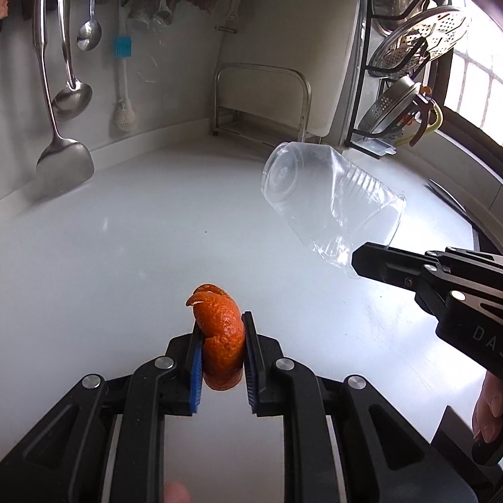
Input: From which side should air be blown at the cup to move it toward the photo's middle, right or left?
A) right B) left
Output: A
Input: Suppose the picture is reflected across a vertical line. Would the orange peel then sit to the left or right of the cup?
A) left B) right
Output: B
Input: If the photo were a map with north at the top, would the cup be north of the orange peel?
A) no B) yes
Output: B
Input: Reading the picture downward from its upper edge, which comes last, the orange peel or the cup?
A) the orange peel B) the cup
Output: A
